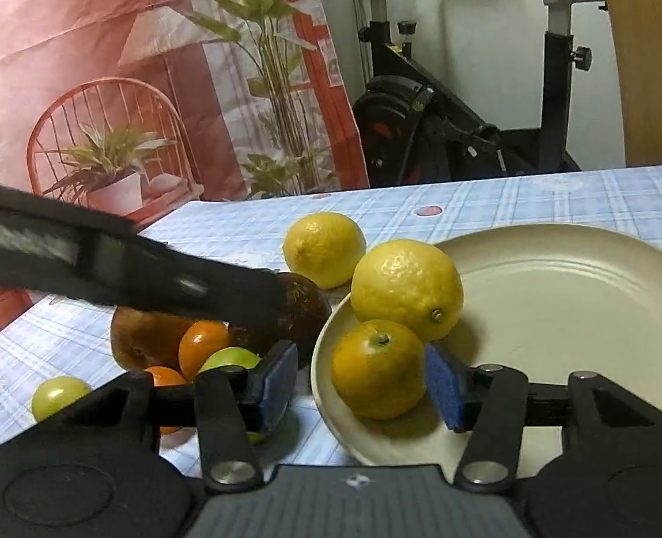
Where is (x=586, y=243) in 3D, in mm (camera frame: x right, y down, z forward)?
(154, -14, 226)

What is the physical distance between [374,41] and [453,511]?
1.339 m

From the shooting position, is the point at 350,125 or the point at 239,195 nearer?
the point at 239,195

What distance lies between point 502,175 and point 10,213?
1.104m

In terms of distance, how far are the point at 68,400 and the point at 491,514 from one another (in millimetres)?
241

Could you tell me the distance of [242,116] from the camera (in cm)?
106.8

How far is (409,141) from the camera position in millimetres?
1207

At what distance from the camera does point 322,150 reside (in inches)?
48.15

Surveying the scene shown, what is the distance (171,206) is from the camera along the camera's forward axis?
1.026m

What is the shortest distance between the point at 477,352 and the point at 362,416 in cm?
6.9

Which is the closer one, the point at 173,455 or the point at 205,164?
the point at 173,455

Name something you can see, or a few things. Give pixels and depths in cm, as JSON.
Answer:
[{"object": "orange", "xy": [376, 368], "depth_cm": 16.9}, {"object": "brown fruit", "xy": [303, 302], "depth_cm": 22.6}, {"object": "table", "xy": [621, 208], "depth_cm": 29.1}, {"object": "cream plate", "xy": [591, 302], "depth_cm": 20.2}]

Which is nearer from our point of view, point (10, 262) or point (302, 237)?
point (10, 262)

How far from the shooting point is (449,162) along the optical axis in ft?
3.875

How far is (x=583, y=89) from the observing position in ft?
3.213

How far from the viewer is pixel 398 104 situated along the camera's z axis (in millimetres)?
1178

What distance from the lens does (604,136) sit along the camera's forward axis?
998 millimetres

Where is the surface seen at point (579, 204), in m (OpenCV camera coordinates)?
(0.214, -0.054, 0.322)
